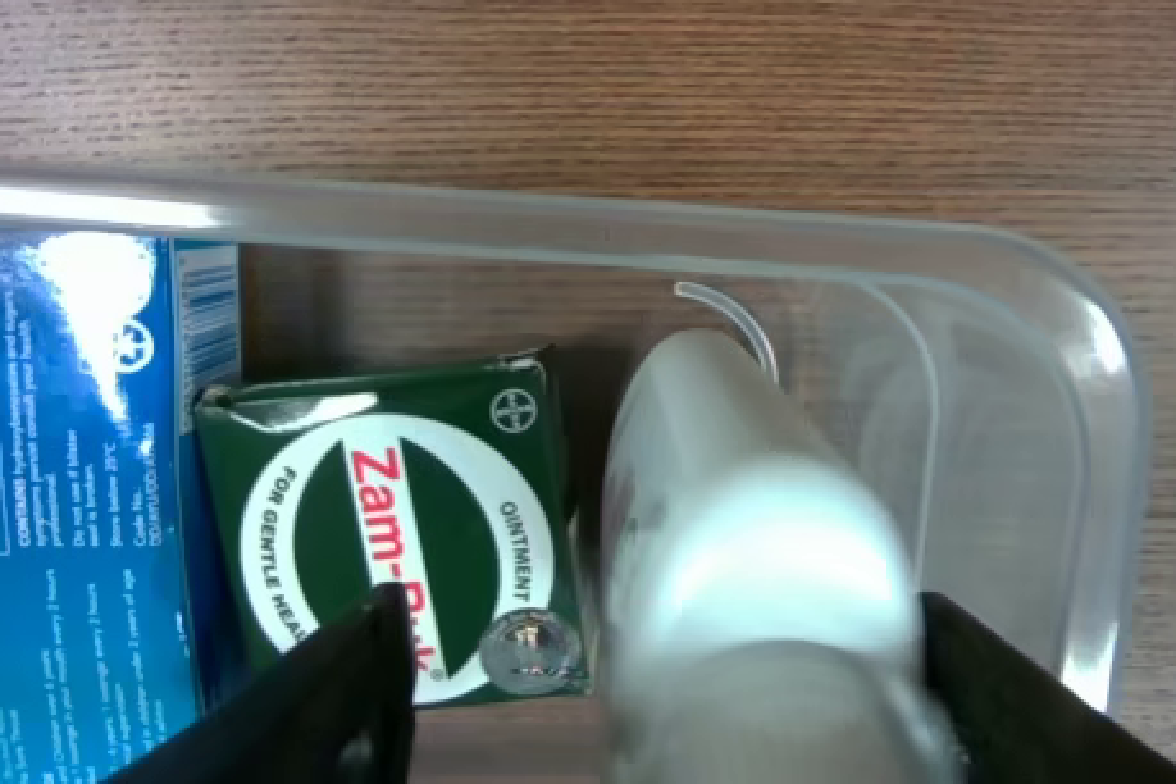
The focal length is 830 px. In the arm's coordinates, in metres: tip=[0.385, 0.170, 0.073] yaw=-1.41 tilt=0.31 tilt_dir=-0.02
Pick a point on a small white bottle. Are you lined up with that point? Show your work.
Small white bottle: at (759, 577)
Spot straight below the gripper: (672, 624)
Error right in the image ≈ 0.007 m
Error up in the image ≈ 0.013 m
Image right, in the arm's axes = (cos(yaw), sin(yaw)) = (cos(-1.41), sin(-1.41)) = (0.160, -0.987)
Image up, in the arm's axes = (-sin(yaw), cos(yaw)) = (0.987, 0.160)
Move = error right × image right + error up × image up = 0.007 × (0.160, -0.987) + 0.013 × (0.987, 0.160) = (0.014, -0.005) m
New position = tip + move = (0.385, 0.170) + (0.014, -0.005) = (0.399, 0.165) m
Length of the move = √(0.014² + (-0.005)²) = 0.015 m
Lined up (within 0.02 m)? 0.015 < 0.02, so yes
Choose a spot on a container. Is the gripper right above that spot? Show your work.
Container: at (956, 365)
Spot straight below the gripper: (672, 624)
Error right in the image ≈ 0.066 m
Error up in the image ≈ 0.014 m
Image right, in the arm's axes = (cos(yaw), sin(yaw)) = (cos(-1.41), sin(-1.41)) = (0.160, -0.987)
Image up, in the arm's axes = (-sin(yaw), cos(yaw)) = (0.987, 0.160)
Move = error right × image right + error up × image up = 0.066 × (0.160, -0.987) + 0.014 × (0.987, 0.160) = (0.024, -0.063) m
New position = tip + move = (0.385, 0.170) + (0.024, -0.063) = (0.409, 0.107) m
Length of the move = √(0.024² + (-0.063)²) = 0.067 m
Lined up (within 0.02 m)? 0.067 ≥ 0.02, so no
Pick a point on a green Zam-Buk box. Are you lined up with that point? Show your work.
Green Zam-Buk box: at (383, 475)
Spot straight below the gripper: (672, 624)
Error right in the image ≈ -0.047 m
Error up in the image ≈ 0.002 m
Image right, in the arm's axes = (cos(yaw), sin(yaw)) = (cos(-1.41), sin(-1.41)) = (0.160, -0.987)
Image up, in the arm's axes = (-sin(yaw), cos(yaw)) = (0.987, 0.160)
Move = error right × image right + error up × image up = -0.047 × (0.160, -0.987) + 0.002 × (0.987, 0.160) = (-0.006, 0.047) m
New position = tip + move = (0.385, 0.170) + (-0.006, 0.047) = (0.379, 0.217) m
Length of the move = √((-0.006)² + 0.047²) = 0.047 m
Lined up (within 0.02 m)? 0.047 ≥ 0.02, so no
